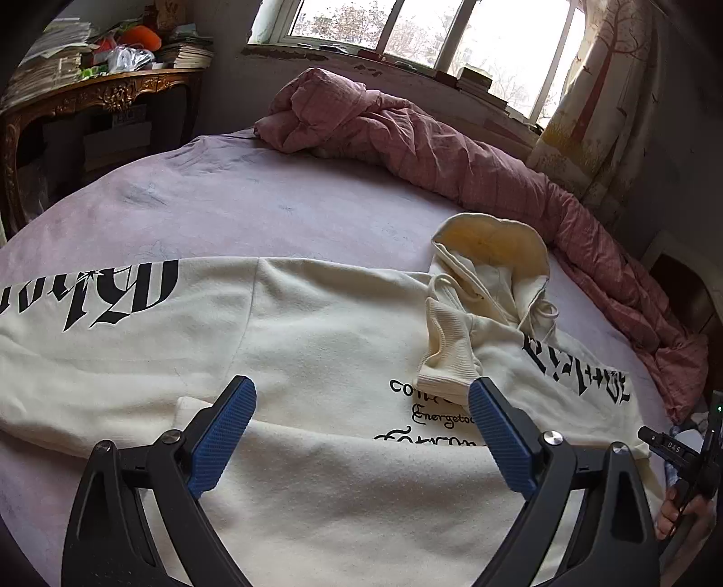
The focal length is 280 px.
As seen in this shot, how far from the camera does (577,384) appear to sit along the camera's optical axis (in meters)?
0.298

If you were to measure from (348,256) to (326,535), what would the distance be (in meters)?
0.296

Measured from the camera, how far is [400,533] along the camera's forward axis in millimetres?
126

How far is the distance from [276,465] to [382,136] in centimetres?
67.7

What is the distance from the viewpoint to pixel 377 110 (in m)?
0.610

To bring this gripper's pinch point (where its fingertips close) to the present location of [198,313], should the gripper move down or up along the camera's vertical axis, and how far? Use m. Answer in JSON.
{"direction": "up", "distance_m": 0.025}

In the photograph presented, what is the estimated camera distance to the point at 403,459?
14.9 cm

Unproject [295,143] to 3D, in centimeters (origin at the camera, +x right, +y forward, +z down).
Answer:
(-15.4, 57.8, -37.9)

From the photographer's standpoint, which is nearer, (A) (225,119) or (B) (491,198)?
(B) (491,198)

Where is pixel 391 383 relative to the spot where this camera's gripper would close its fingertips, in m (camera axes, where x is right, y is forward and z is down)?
(0.026, 0.090, 0.033)

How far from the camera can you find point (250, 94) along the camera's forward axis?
82.1cm

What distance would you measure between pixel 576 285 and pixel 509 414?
0.800 metres

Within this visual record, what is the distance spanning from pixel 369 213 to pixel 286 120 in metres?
0.378

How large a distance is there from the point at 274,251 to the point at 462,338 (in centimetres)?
22.0

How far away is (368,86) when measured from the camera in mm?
792

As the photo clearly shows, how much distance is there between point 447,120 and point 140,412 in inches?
43.94

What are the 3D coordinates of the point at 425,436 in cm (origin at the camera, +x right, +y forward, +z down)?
(5.1, 19.3, 10.5)

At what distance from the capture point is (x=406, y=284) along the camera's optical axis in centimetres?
30.4

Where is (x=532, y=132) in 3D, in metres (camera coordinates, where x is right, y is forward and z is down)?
(0.675, 0.776, -0.661)

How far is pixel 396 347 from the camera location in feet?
0.827

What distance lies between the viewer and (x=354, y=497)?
13.3 centimetres

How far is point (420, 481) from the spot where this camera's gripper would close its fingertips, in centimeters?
8.6

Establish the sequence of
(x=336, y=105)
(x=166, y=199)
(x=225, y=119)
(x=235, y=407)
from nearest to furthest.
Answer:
(x=235, y=407)
(x=166, y=199)
(x=336, y=105)
(x=225, y=119)

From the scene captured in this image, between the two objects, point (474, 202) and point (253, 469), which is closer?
point (253, 469)

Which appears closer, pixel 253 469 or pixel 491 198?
pixel 253 469

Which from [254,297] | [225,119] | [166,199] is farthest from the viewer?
[225,119]

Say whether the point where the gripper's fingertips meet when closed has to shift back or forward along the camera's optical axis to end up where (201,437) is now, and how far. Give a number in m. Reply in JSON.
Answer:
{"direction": "back", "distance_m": 0.063}
